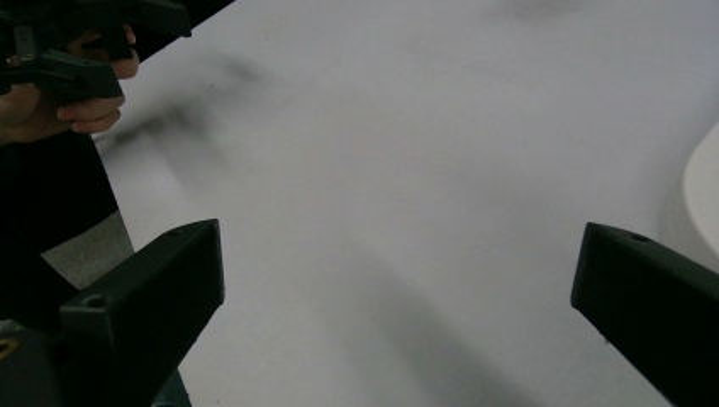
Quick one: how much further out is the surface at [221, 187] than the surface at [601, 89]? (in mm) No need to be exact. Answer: 70 millimetres
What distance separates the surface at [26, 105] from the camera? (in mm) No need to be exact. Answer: 299 millimetres
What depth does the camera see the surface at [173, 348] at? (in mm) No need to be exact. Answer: 73 millimetres
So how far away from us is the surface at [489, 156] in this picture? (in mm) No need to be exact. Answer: 207 millimetres
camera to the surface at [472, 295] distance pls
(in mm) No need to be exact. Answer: 165 millimetres
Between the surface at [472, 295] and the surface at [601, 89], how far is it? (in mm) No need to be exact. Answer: 144 millimetres
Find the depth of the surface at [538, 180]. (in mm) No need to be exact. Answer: 187 millimetres
